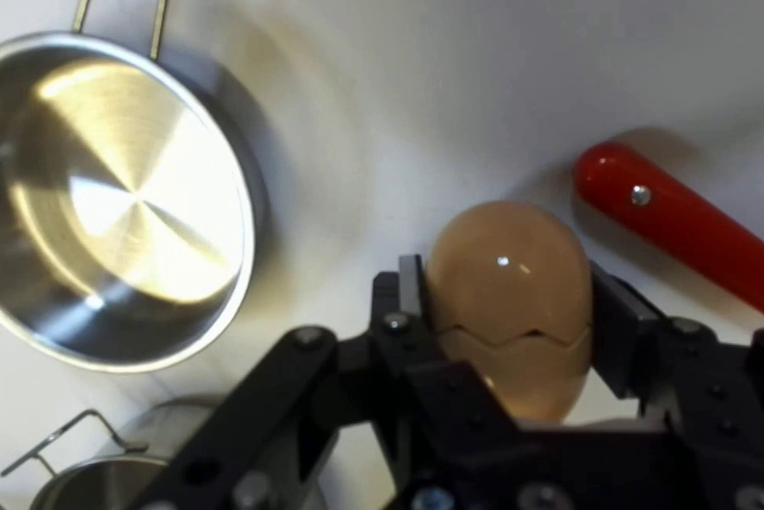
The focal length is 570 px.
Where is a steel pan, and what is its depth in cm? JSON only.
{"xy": [97, 203], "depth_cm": 19.1}
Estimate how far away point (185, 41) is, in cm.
17.3
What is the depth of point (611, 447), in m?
0.09
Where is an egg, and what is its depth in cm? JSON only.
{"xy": [510, 253], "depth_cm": 14.5}
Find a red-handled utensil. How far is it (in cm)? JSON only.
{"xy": [714, 241], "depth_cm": 15.0}
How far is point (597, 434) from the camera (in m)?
0.10
